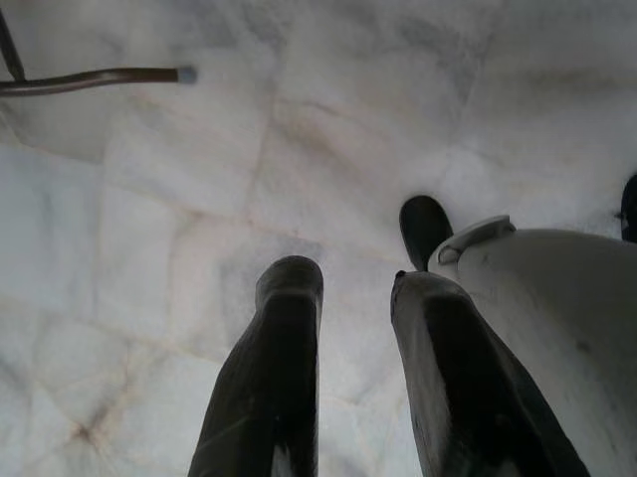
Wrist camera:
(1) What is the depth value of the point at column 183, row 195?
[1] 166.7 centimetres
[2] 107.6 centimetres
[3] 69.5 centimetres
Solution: [3] 69.5 centimetres
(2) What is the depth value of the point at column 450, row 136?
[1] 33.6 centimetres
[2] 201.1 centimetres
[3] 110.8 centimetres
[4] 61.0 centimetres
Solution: [4] 61.0 centimetres
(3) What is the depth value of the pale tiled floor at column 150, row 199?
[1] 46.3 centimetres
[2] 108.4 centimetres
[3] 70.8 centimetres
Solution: [3] 70.8 centimetres
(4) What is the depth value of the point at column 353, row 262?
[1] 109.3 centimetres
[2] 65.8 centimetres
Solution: [2] 65.8 centimetres
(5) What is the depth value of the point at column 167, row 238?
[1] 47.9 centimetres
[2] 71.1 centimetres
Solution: [2] 71.1 centimetres
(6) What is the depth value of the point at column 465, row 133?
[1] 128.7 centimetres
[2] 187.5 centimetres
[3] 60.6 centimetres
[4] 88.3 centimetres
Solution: [3] 60.6 centimetres
